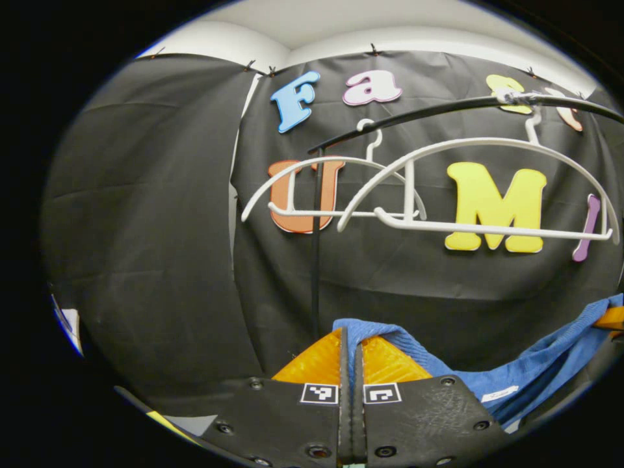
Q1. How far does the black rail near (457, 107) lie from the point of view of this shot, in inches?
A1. It's about 5.8 in away.

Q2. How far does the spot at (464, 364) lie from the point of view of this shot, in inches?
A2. It's about 17.5 in away.

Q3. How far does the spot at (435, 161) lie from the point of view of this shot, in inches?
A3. It's about 19.5 in away.

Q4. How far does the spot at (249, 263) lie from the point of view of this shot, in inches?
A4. It's about 32.5 in away.

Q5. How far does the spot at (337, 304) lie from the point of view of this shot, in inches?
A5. It's about 25.8 in away.

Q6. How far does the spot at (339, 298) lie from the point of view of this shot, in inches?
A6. It's about 25.7 in away.

